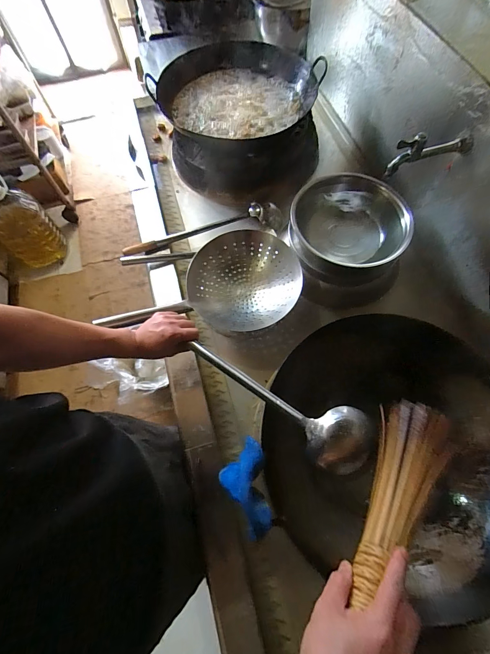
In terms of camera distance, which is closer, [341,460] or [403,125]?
[341,460]

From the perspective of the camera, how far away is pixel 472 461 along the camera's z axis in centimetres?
58.0

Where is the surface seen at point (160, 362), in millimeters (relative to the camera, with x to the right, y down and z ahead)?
(-378, 160, 1373)

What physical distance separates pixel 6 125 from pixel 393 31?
1776 millimetres

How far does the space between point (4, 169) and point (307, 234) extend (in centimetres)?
175.0

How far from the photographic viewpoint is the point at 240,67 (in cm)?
98.1

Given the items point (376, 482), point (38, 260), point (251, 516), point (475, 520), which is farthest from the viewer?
point (38, 260)

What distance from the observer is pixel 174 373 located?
2.538 feet

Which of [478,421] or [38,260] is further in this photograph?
[38,260]

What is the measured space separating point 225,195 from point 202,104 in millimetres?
301

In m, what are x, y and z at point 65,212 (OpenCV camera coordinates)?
(-1.140, -0.725, 1.957)

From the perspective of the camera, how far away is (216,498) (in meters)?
0.647

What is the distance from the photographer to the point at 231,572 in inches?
24.08

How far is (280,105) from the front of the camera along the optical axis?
0.964 meters

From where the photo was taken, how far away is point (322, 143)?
114.2 centimetres

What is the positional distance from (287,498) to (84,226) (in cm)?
209.9

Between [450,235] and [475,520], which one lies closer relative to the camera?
[475,520]

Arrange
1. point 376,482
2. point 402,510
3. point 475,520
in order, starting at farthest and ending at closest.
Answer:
point 475,520, point 376,482, point 402,510

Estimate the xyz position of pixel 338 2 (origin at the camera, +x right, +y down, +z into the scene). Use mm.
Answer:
(258, -892, 848)

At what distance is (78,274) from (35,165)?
612 mm

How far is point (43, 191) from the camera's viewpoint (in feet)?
5.944

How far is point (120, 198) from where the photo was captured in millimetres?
2142

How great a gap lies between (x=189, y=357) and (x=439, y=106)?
79.5cm
